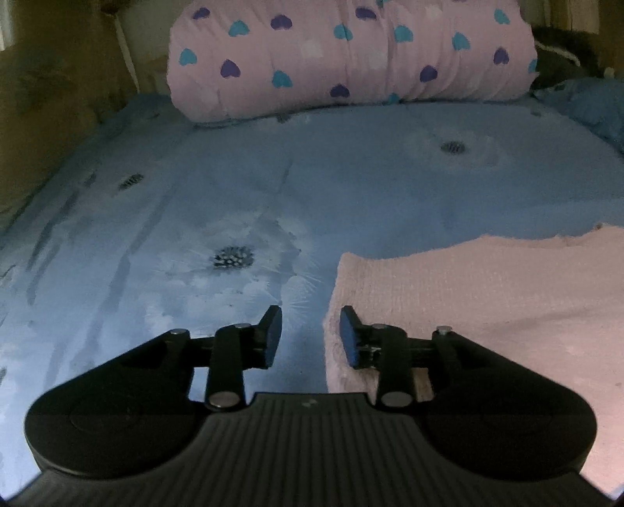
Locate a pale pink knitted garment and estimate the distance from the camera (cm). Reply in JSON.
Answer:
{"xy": [487, 296], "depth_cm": 18.8}

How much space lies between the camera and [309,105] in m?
0.54

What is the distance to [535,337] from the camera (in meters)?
0.15

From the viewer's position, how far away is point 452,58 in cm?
42.5

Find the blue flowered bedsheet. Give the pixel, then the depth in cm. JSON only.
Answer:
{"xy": [233, 187], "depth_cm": 39.0}

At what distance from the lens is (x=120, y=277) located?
0.937 feet

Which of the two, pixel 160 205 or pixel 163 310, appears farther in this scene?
pixel 160 205

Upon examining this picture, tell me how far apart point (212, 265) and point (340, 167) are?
213 mm

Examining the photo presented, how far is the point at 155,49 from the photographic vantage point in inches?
33.82

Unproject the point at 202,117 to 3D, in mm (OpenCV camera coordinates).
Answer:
(-242, -278, 568)

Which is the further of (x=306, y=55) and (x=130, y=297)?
(x=306, y=55)

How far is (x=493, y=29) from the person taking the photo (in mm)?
368

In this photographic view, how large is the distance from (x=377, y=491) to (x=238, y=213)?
0.33 m

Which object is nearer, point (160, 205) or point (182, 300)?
point (182, 300)

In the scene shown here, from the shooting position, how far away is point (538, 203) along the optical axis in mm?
267

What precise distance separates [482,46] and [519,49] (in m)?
0.10

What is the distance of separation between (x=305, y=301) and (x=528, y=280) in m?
0.18

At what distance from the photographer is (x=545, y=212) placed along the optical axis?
0.826ft

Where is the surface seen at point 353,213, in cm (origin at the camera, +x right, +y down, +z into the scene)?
(4.3, -3.3, 30.6)
